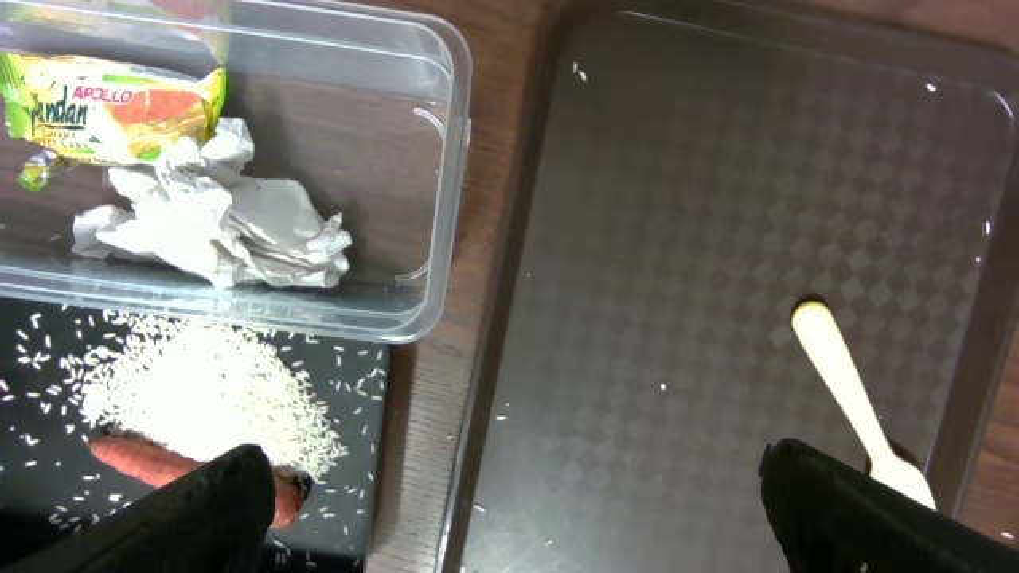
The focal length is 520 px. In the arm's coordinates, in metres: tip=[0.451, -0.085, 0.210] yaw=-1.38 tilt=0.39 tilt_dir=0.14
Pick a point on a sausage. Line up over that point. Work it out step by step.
Sausage: pixel (147, 462)
Going straight down, the gripper lands at: (503, 319)
Error right in the image ~ -0.215 m
Error up in the image ~ -0.088 m
Image right, in the arm's axes = (cos(yaw), sin(yaw)) = (cos(-1.38), sin(-1.38)) = (0.190, -0.982)
Image up, in the arm's axes = (-sin(yaw), cos(yaw)) = (0.982, 0.190)
Move = error right * image right + error up * image up = -0.215 * (0.190, -0.982) + (-0.088) * (0.982, 0.190) = (-0.127, 0.194) m
Target = tip + move = (0.451, -0.085) + (-0.127, 0.194) = (0.324, 0.109) m
Distance to move = sqrt((-0.127)**2 + 0.194**2) = 0.232 m
Already lined up (within 0.02 m)? 0.232 >= 0.02, so no
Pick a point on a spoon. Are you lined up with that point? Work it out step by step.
Spoon: pixel (815, 327)
Going straight down, the gripper lands at: (503, 319)
Error right in the image ~ 0.188 m
Error up in the image ~ -0.002 m
Image right, in the arm's axes = (cos(yaw), sin(yaw)) = (cos(-1.38), sin(-1.38)) = (0.190, -0.982)
Image up, in the arm's axes = (-sin(yaw), cos(yaw)) = (0.982, 0.190)
Move = error right * image right + error up * image up = 0.188 * (0.190, -0.982) + (-0.002) * (0.982, 0.190) = (0.034, -0.185) m
Target = tip + move = (0.451, -0.085) + (0.034, -0.185) = (0.485, -0.270) m
Distance to move = sqrt(0.034**2 + (-0.185)**2) = 0.188 m
Lined up (within 0.02 m)? 0.188 >= 0.02, so no
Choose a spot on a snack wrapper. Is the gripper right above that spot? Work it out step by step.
Snack wrapper: pixel (107, 112)
Going straight down, the gripper lands at: (503, 319)
Error right in the image ~ -0.217 m
Error up in the image ~ 0.114 m
Image right, in the arm's axes = (cos(yaw), sin(yaw)) = (cos(-1.38), sin(-1.38)) = (0.190, -0.982)
Image up, in the arm's axes = (-sin(yaw), cos(yaw)) = (0.982, 0.190)
Move = error right * image right + error up * image up = -0.217 * (0.190, -0.982) + 0.114 * (0.982, 0.190) = (0.071, 0.235) m
Target = tip + move = (0.451, -0.085) + (0.071, 0.235) = (0.522, 0.150) m
Distance to move = sqrt(0.071**2 + 0.235**2) = 0.245 m
Lined up (within 0.02 m)? 0.245 >= 0.02, so no
